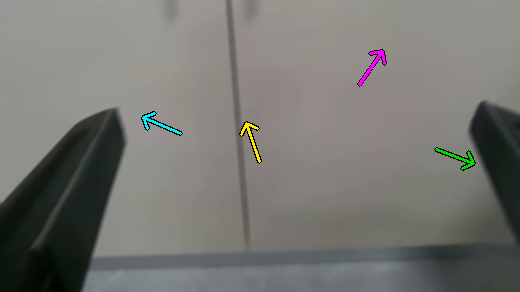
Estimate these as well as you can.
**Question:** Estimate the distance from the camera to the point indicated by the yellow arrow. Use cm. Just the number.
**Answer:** 59.0

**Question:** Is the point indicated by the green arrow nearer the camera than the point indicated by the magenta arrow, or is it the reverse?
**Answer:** point indicated by the magenta arrow

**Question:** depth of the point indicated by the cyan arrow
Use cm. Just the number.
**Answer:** 57.7

